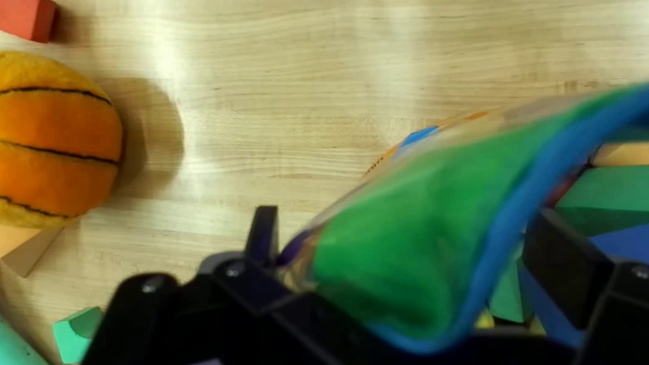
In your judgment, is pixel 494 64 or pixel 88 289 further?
pixel 88 289

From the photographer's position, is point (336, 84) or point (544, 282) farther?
point (336, 84)

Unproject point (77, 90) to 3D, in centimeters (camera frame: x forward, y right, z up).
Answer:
(32.5, -17.9, 6.7)

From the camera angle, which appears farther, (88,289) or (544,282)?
(88,289)

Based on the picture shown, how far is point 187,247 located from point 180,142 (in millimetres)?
89

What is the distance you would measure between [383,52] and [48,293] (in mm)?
383

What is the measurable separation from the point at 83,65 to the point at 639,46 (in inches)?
16.09

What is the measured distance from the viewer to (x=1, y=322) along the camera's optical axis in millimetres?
425

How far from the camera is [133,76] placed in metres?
0.367

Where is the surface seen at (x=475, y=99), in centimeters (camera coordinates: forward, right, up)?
(30.4, 10.2, 5.6)

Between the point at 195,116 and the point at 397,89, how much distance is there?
16.0cm

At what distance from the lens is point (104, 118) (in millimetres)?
340

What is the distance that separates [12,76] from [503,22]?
0.328m

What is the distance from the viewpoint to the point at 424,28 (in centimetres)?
30.6

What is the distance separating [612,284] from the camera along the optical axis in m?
0.111

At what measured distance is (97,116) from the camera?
335 millimetres

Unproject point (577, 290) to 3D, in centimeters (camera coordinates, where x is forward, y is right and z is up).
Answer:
(13.0, 7.2, -3.1)

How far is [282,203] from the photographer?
352mm

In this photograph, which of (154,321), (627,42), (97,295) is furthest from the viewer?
(97,295)

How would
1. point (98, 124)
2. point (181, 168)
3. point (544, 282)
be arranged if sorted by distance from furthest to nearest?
point (181, 168) → point (98, 124) → point (544, 282)

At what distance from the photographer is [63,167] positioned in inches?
12.49

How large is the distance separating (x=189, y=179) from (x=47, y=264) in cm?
17.9

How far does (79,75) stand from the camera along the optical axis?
33.7 cm
